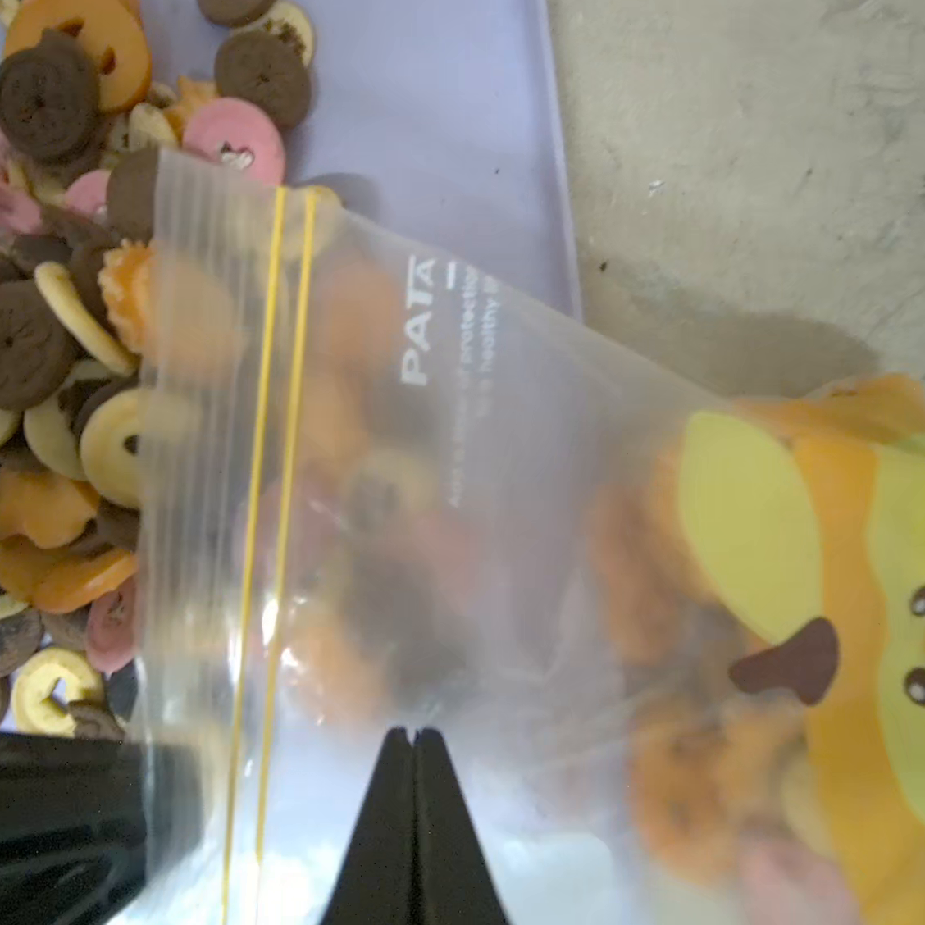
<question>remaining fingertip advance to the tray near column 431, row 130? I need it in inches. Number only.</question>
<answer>5.9</answer>
